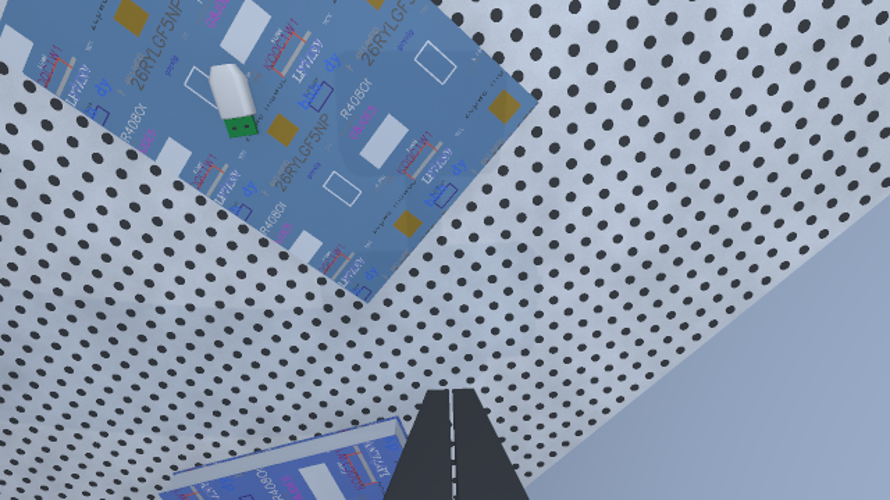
Of point (149, 120) and the plug, the one closer to the gripper's fingertips is the plug.
The camera is separated from point (850, 145) by 229mm.
Measured at the fingertips, my distance to the book at (323, 100) is 165mm.
In the wrist camera frame, the gripper points at point (850, 145) by going up.
Measured along the approach axis, the fingertips are short of point (121, 261) by 149mm.
